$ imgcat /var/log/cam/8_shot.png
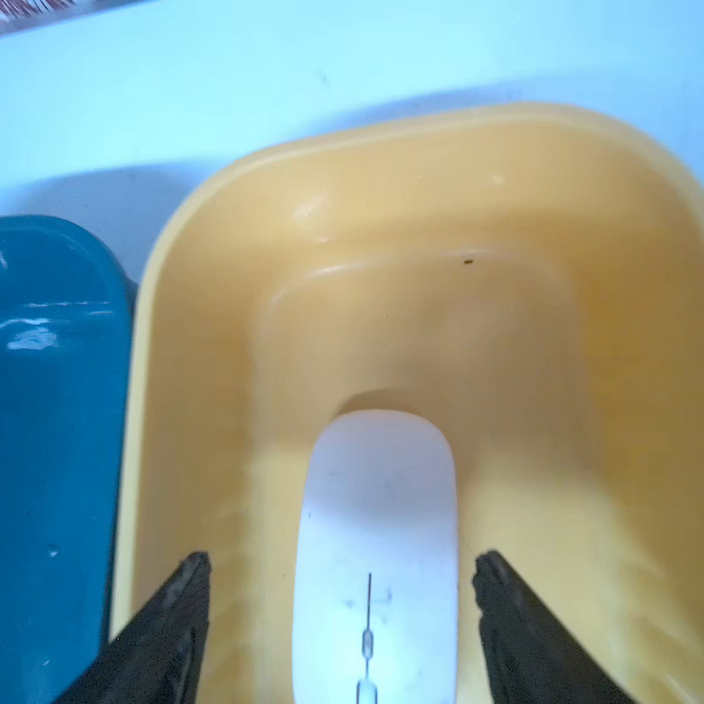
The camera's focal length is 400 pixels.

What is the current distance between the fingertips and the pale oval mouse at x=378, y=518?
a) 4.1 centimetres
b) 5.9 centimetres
a)
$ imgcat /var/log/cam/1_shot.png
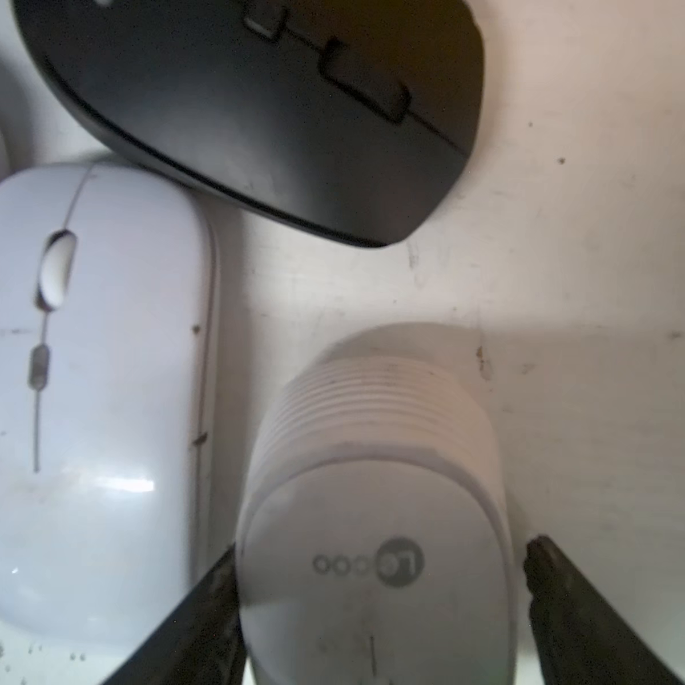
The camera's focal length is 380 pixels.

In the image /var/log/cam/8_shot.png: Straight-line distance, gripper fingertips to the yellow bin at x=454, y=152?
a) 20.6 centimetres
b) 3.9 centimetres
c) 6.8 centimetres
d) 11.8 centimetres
d)
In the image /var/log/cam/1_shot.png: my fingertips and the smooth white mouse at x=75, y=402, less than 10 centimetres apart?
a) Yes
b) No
a)
